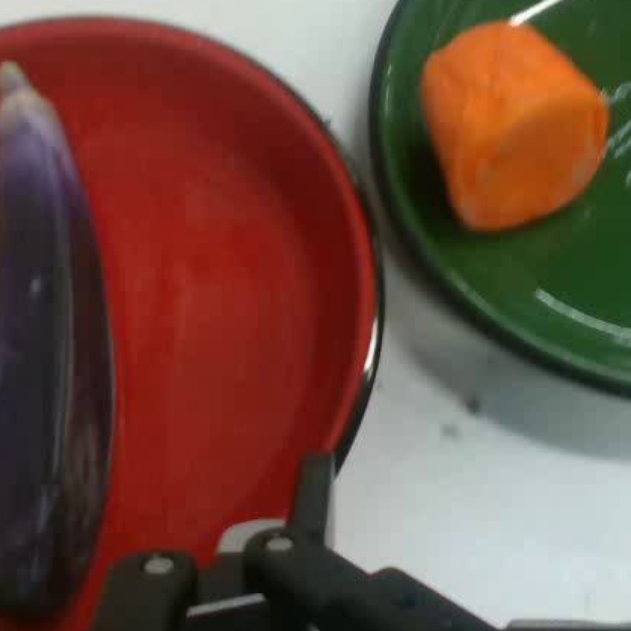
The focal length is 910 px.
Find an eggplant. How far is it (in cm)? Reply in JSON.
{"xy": [35, 470], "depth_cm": 28.6}
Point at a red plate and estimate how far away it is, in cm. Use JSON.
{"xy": [236, 236], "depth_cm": 34.2}
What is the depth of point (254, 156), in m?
0.343
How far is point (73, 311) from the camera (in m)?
0.308
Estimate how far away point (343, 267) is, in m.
0.306
